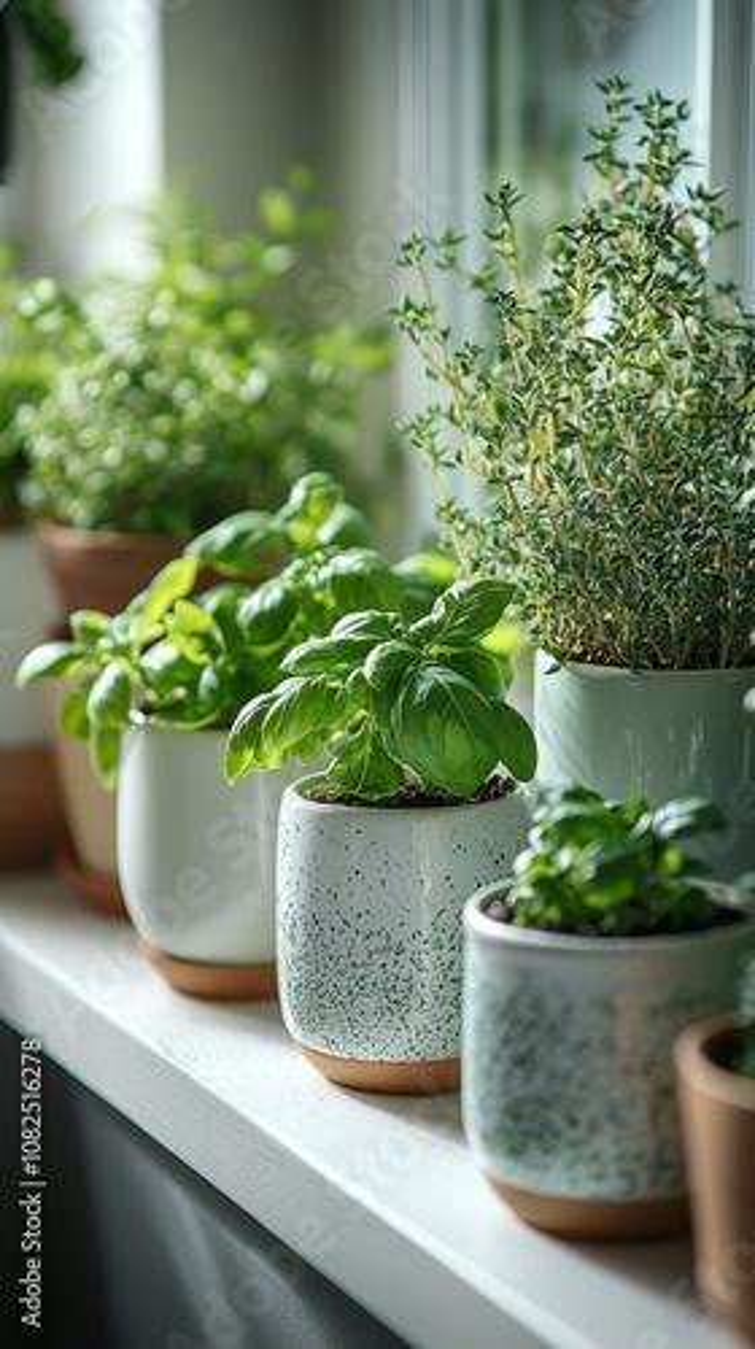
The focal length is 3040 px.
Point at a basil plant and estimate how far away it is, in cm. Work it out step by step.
Position in the image: (222, 619)
Endpoints: (60, 716), (443, 559)
Size in pixels = sqrt((443 - 60)**2 + (716 - 559)**2) = 414 px
True size ~ 20.1 cm
Distance from the camera = focal length * true size / size in pixels = 3040 * 20.1 / 414 = 147.6 cm
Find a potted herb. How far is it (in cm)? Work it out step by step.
Position in the image: (187, 716)
Endpoints: (149, 953), (306, 478)
Size in pixels = sqrt((306 - 149)**2 + (953 - 478)**2) = 500 px
True size ~ 24.1 cm
Distance from the camera = focal length * true size / size in pixels = 3040 * 24.1 / 500 = 146.5 cm
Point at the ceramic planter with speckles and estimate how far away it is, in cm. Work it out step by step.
Position in the image: (384, 932)
Endpoints: (354, 1085), (405, 810)
Size in pixels = sqrt((405 - 354)**2 + (1085 - 810)**2) = 280 px
True size ~ 12.2 cm
Distance from the camera = focal length * true size / size in pixels = 3040 * 12.2 / 280 = 132.5 cm
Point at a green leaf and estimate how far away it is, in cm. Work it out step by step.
Position in the image: (446, 729)
Endpoints: (413, 673), (475, 789)
Size in pixels = sqrt((475 - 413)**2 + (789 - 673)**2) = 132 px
True size ~ 5.5 cm
Distance from the camera = focal length * true size / size in pixels = 3040 * 5.5 / 132 = 126.7 cm
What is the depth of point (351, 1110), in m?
1.348
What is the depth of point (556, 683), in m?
1.347
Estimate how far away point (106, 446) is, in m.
1.643
